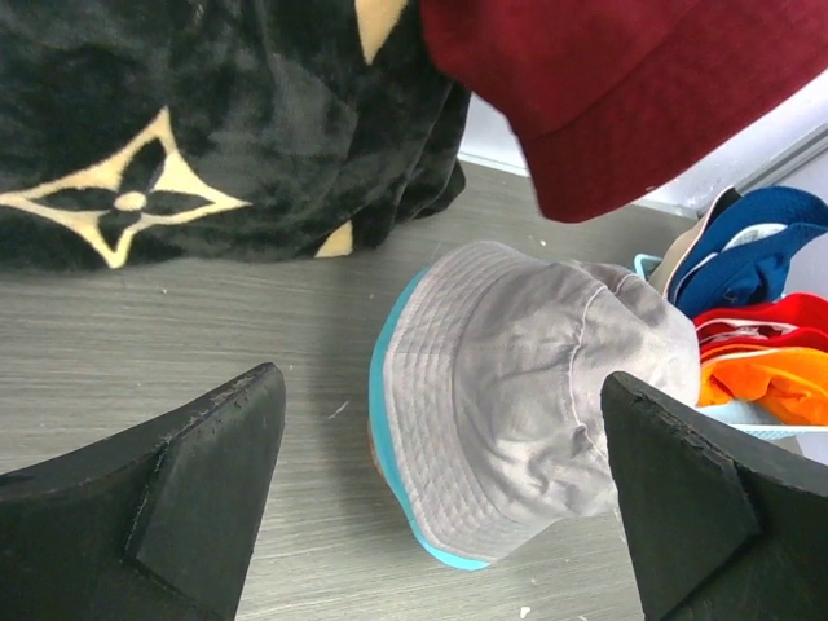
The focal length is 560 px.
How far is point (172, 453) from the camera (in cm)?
8.9
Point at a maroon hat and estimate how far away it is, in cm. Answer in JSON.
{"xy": [625, 83], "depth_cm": 23.5}
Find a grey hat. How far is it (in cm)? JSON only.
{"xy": [511, 329], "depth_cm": 33.1}
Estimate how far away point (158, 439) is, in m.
0.092
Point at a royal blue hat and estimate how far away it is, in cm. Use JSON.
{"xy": [732, 271], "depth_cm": 69.8}
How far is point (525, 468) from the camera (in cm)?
33.0
